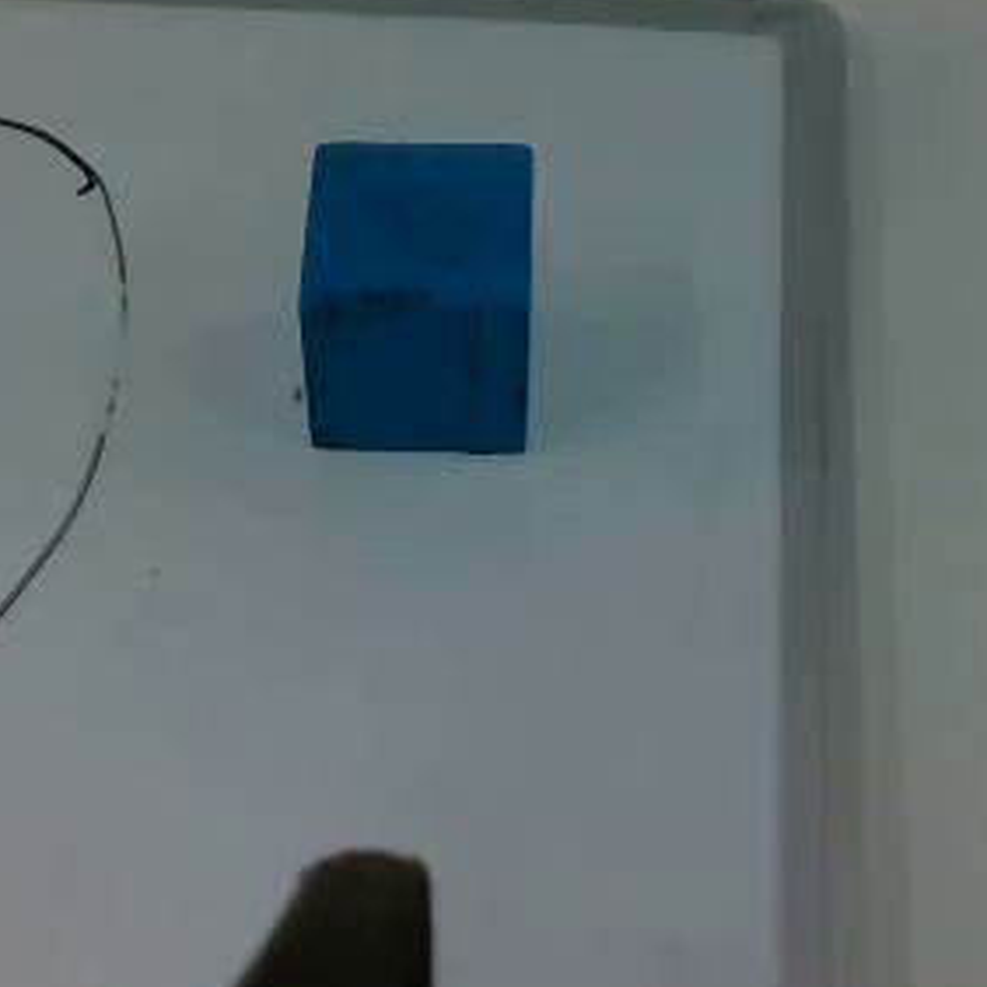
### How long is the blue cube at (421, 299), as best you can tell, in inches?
2.6 in.

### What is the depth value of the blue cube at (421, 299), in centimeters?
It's roughly 43.8 cm from the lens.

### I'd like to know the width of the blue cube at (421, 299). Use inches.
Maybe 1.9 in.

